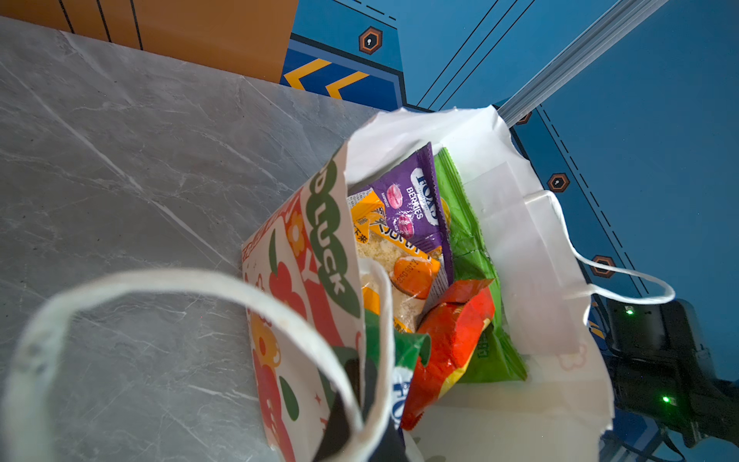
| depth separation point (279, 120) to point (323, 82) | 3 in |
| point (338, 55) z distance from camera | 19 in |
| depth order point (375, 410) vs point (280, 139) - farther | point (280, 139) |
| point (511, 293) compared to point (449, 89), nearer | point (511, 293) |
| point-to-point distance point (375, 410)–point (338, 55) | 21 in |
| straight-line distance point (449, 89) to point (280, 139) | 17 in |
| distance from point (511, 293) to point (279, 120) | 16 in |
